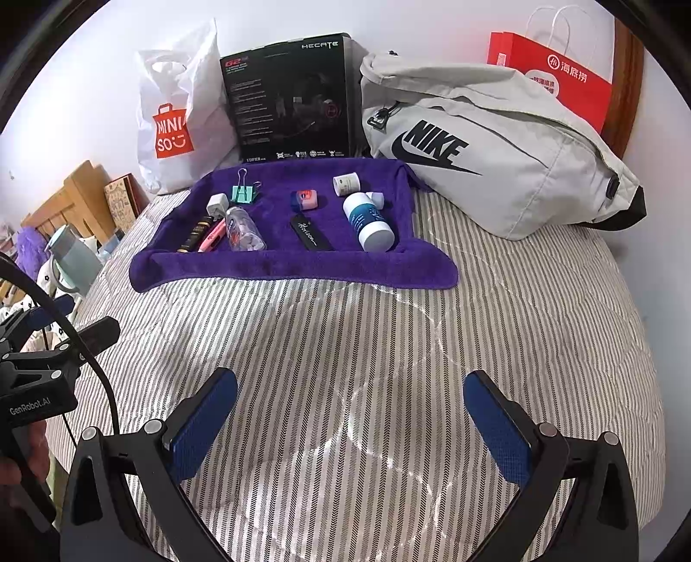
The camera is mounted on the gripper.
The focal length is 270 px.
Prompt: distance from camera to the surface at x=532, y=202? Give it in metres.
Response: Somewhere near 0.238 metres.

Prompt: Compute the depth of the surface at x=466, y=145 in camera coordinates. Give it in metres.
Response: The surface at x=466, y=145 sits about 0.260 metres away.

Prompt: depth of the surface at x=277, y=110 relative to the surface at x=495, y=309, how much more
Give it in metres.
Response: By about 0.117 metres.

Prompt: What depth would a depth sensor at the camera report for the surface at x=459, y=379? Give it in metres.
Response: It's about 0.205 metres away.

